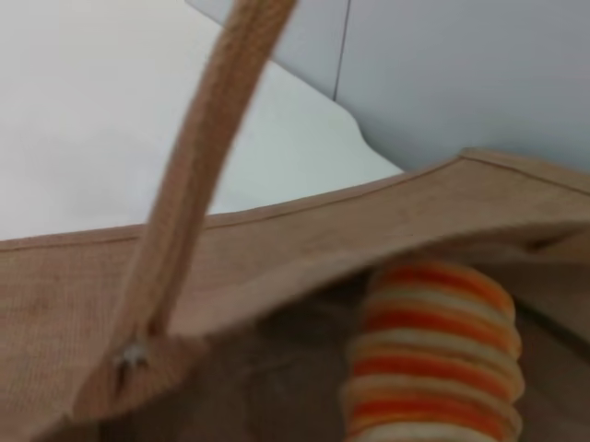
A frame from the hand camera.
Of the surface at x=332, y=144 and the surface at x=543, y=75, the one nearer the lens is the surface at x=543, y=75.
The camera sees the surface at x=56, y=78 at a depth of 39.9 cm.
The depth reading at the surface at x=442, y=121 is 37.0 cm.
